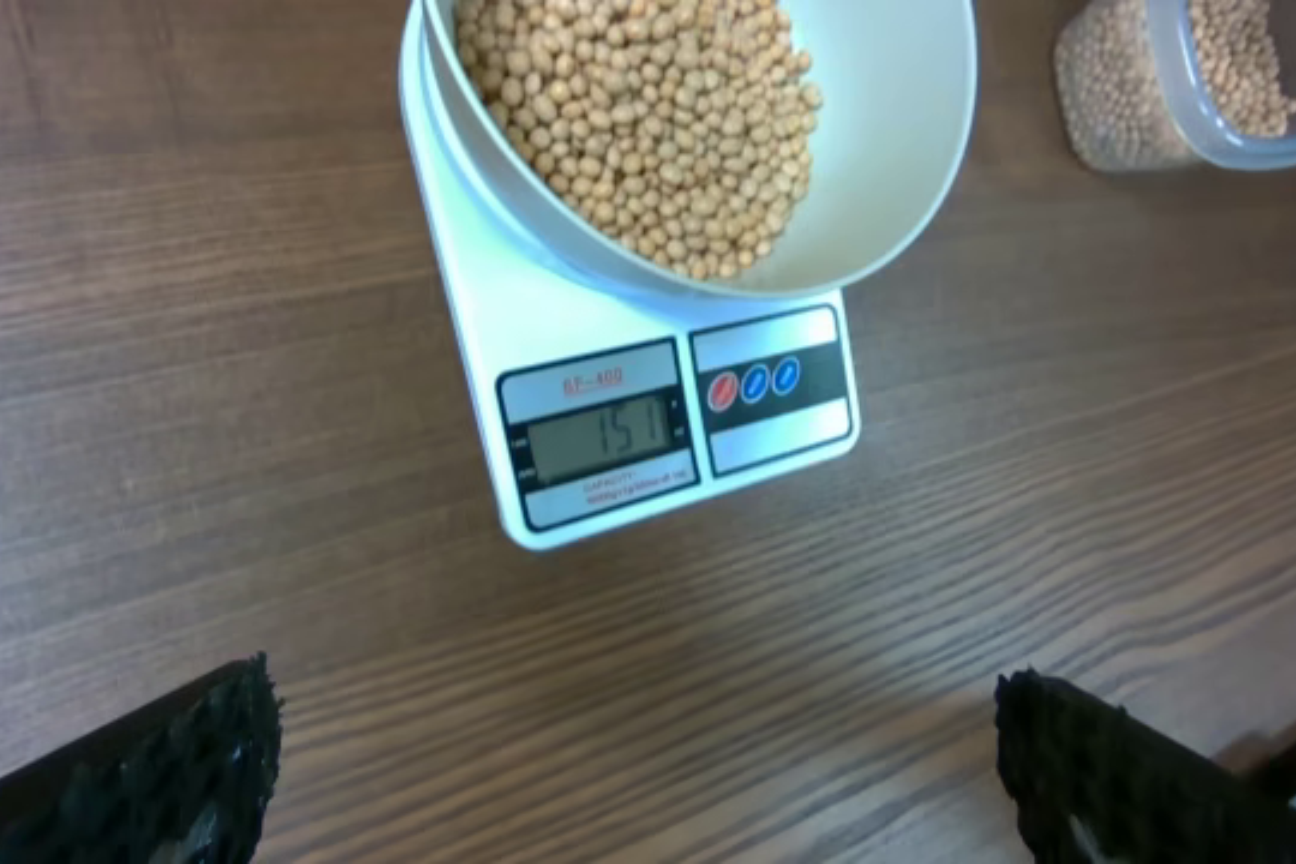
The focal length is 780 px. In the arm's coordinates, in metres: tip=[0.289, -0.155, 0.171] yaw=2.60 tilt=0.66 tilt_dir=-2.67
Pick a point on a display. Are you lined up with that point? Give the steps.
Display: at (615, 433)
Going straight down, the gripper lands at: (449, 574)
Offset right in the picture ≈ 0.053 m
Offset up in the picture ≈ 0.049 m
Picture right, in the arm's axes = (cos(yaw), sin(yaw)) = (cos(2.60), sin(2.60)) = (-0.857, 0.516)
Picture up, in the arm's axes = (-sin(yaw), cos(yaw)) = (-0.516, -0.857)
Move = offset right × picture right + offset up × picture up = 0.053 × (-0.857, 0.516) + 0.049 × (-0.516, -0.857) = (-0.071, -0.015) m
Goal = tip + move = (0.289, -0.155) + (-0.071, -0.015) = (0.218, -0.170) m
Distance to move = √((-0.071)² + (-0.015)²) = 0.073 m
Lined up (within 0.02 m)? 0.073 ≥ 0.02, so no
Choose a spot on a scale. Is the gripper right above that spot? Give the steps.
Scale: at (658, 399)
Going straight down, the gripper lands at: (449, 574)
Offset right in the picture ≈ 0.069 m
Offset up in the picture ≈ 0.062 m
Picture right, in the arm's axes = (cos(yaw), sin(yaw)) = (cos(2.60), sin(2.60)) = (-0.857, 0.516)
Picture up, in the arm's axes = (-sin(yaw), cos(yaw)) = (-0.516, -0.857)
Move = offset right × picture right + offset up × picture up = 0.069 × (-0.857, 0.516) + 0.062 × (-0.516, -0.857) = (-0.091, -0.018) m
Goal = tip + move = (0.289, -0.155) + (-0.091, -0.018) = (0.198, -0.173) m
Distance to move = √((-0.091)² + (-0.018)²) = 0.093 m
Lined up (within 0.02 m)? 0.093 ≥ 0.02, so no
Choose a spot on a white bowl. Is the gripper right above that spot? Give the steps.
White bowl: at (891, 46)
Going straight down, the gripper lands at: (449, 574)
Offset right in the picture ≈ 0.127 m
Offset up in the picture ≈ 0.178 m
Picture right, in the arm's axes = (cos(yaw), sin(yaw)) = (cos(2.60), sin(2.60)) = (-0.857, 0.516)
Picture up, in the arm's axes = (-sin(yaw), cos(yaw)) = (-0.516, -0.857)
Move = offset right × picture right + offset up × picture up = 0.127 × (-0.857, 0.516) + 0.178 × (-0.516, -0.857) = (-0.201, -0.087) m
Goal = tip + move = (0.289, -0.155) + (-0.201, -0.087) = (0.088, -0.242) m
Distance to move = √((-0.201)² + (-0.087)²) = 0.219 m
Lined up (within 0.02 m)? 0.219 ≥ 0.02, so no
